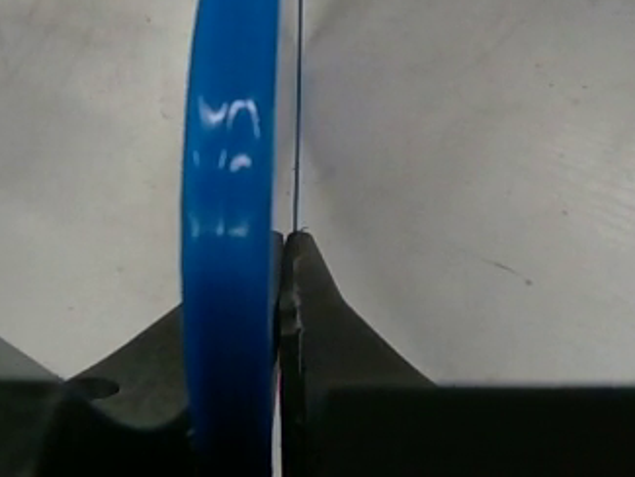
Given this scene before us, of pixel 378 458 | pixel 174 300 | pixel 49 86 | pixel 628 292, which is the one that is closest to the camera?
pixel 378 458

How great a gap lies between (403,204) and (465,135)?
0.044 m

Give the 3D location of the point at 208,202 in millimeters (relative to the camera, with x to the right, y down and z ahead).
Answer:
(-9, -3, 61)

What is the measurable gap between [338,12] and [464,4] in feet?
0.209

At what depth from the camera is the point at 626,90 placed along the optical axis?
336mm

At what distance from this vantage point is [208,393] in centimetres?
7.1

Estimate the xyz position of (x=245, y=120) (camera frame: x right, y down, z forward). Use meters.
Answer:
(-0.006, -0.010, 0.061)

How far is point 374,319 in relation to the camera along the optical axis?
1.211 ft

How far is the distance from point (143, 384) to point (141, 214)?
346mm

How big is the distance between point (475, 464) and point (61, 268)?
0.425 meters

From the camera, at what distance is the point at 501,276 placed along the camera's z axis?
0.350 metres

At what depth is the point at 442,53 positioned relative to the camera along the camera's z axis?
0.365 m

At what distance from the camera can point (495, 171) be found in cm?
35.3

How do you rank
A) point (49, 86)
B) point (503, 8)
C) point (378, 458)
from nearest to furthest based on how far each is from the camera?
point (378, 458)
point (503, 8)
point (49, 86)

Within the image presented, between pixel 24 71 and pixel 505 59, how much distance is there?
282 mm

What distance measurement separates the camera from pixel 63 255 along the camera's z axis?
16.98 inches

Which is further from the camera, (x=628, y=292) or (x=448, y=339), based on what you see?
(x=448, y=339)

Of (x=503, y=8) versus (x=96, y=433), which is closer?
(x=96, y=433)

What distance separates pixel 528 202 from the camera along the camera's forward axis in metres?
0.347

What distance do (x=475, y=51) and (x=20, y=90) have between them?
0.885ft

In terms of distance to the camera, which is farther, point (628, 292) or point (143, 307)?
point (143, 307)

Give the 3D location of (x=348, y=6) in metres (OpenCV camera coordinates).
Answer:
(0.016, -0.118, 0.382)

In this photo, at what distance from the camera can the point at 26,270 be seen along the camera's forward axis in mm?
440
